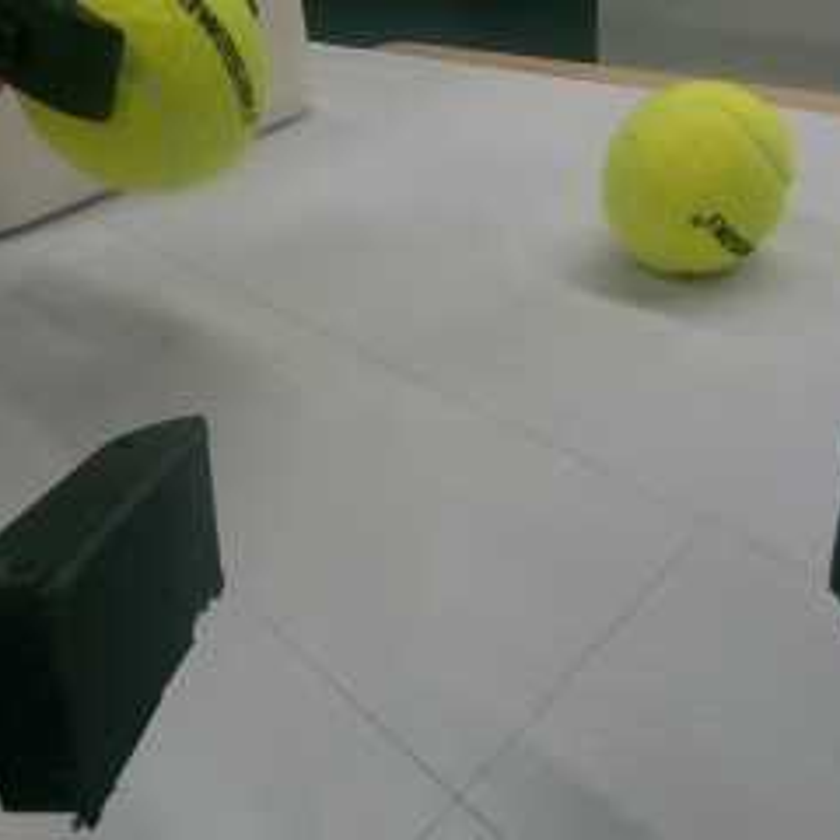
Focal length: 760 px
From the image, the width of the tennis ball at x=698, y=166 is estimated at 62 millimetres.
